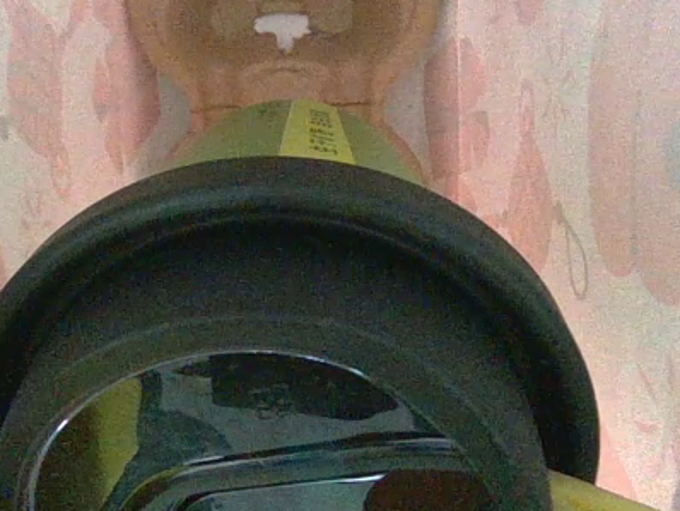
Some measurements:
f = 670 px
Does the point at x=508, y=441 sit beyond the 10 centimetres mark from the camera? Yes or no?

No.

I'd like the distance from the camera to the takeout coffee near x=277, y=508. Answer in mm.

Around 80 millimetres.

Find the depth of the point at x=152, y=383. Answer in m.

Approximately 0.071 metres.

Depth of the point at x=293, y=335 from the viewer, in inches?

It's about 2.6 inches away.

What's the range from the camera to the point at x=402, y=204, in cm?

About 7.9 centimetres from the camera.

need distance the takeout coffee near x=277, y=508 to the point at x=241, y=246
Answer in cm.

3.2 centimetres or so.

